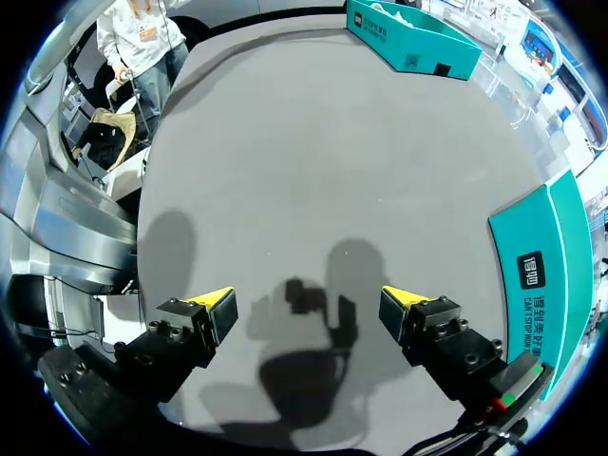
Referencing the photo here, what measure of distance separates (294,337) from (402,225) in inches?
8.05

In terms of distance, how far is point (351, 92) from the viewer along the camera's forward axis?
1.126 feet

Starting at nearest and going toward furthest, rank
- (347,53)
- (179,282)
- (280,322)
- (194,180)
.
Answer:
(280,322), (179,282), (194,180), (347,53)

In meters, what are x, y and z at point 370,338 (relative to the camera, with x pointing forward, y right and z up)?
(0.212, 0.077, -0.150)

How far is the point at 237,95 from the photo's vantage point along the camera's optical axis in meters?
0.36

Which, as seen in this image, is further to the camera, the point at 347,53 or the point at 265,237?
the point at 347,53

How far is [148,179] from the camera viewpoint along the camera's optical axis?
31.4 cm

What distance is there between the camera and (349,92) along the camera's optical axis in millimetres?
343

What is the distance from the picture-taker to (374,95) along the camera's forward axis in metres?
0.34

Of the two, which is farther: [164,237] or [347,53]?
[347,53]

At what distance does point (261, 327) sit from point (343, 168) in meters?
0.25

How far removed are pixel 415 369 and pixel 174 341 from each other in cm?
28.9

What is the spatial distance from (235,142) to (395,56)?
0.44m

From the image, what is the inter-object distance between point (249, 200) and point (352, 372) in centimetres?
27.7

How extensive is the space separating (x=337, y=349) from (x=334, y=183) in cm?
22.2

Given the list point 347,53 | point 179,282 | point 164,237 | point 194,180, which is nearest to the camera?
point 179,282

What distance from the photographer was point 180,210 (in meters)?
0.28

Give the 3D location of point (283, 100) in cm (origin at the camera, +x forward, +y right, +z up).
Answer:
(34.5, -4.8, 23.2)

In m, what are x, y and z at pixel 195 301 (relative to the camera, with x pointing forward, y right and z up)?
(0.077, -0.052, -0.039)

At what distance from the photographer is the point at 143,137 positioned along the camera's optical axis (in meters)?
1.28

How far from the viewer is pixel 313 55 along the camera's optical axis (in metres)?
0.41

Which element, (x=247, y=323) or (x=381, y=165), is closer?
(x=247, y=323)

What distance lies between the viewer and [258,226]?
0.27 metres
